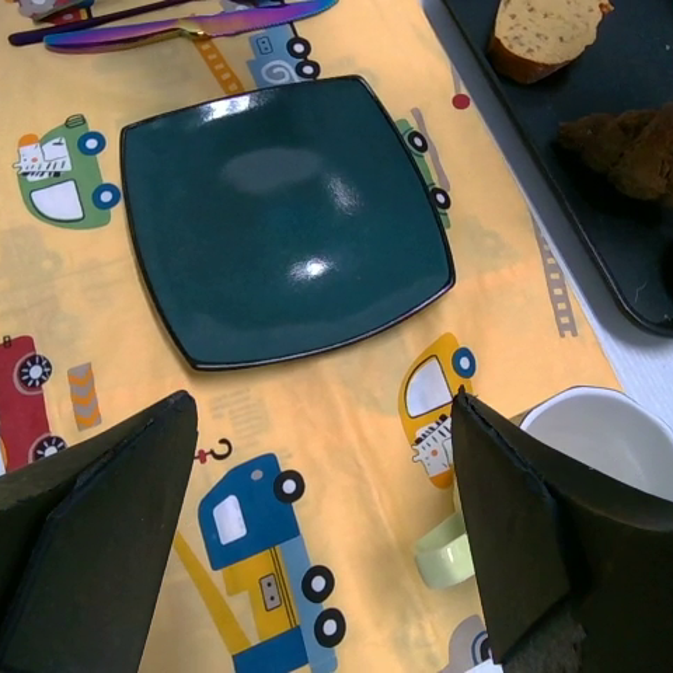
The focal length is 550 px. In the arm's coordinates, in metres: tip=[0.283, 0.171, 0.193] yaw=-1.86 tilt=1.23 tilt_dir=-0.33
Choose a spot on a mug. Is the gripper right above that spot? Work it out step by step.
Mug: pixel (606, 442)
Going straight down, the gripper lands at: (297, 474)
Error right in the picture: about 0.137 m
Error up in the picture: about 0.009 m
Picture right, in the arm's axes = (cos(yaw), sin(yaw)) = (cos(-1.86), sin(-1.86)) = (-0.285, -0.958)
Picture up, in the arm's axes = (-sin(yaw), cos(yaw)) = (0.958, -0.285)
Move = error right * picture right + error up * picture up = 0.137 * (-0.285, -0.958) + 0.009 * (0.958, -0.285) = (-0.030, -0.134) m
Target = tip + move = (0.283, 0.171) + (-0.030, -0.134) = (0.253, 0.037) m
Distance to move = sqrt((-0.030)^2 + (-0.134)^2) = 0.137 m
Lined up (within 0.02 m)? 0.137 >= 0.02, so no
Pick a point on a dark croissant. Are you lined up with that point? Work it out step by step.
Dark croissant: pixel (648, 152)
Going straight down, the gripper lands at: (297, 474)
Error right in the picture: about 0.213 m
Error up in the picture: about 0.199 m
Picture right, in the arm's axes = (cos(yaw), sin(yaw)) = (cos(-1.86), sin(-1.86)) = (-0.285, -0.958)
Picture up, in the arm's axes = (-sin(yaw), cos(yaw)) = (0.958, -0.285)
Move = error right * picture right + error up * picture up = 0.213 * (-0.285, -0.958) + 0.199 * (0.958, -0.285) = (0.130, -0.261) m
Target = tip + move = (0.283, 0.171) + (0.130, -0.261) = (0.413, -0.090) m
Distance to move = sqrt(0.130^2 + (-0.261)^2) = 0.292 m
Lined up (within 0.02 m)? 0.292 >= 0.02, so no
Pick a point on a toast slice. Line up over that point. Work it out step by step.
Toast slice: pixel (543, 31)
Going straight down, the gripper lands at: (297, 474)
Error right in the picture: about 0.168 m
Error up in the picture: about 0.322 m
Picture right, in the arm's axes = (cos(yaw), sin(yaw)) = (cos(-1.86), sin(-1.86)) = (-0.285, -0.958)
Picture up, in the arm's axes = (-sin(yaw), cos(yaw)) = (0.958, -0.285)
Move = error right * picture right + error up * picture up = 0.168 * (-0.285, -0.958) + 0.322 * (0.958, -0.285) = (0.261, -0.253) m
Target = tip + move = (0.283, 0.171) + (0.261, -0.253) = (0.544, -0.082) m
Distance to move = sqrt(0.261^2 + (-0.253)^2) = 0.363 m
Lined up already (within 0.02 m)? 0.363 >= 0.02, so no
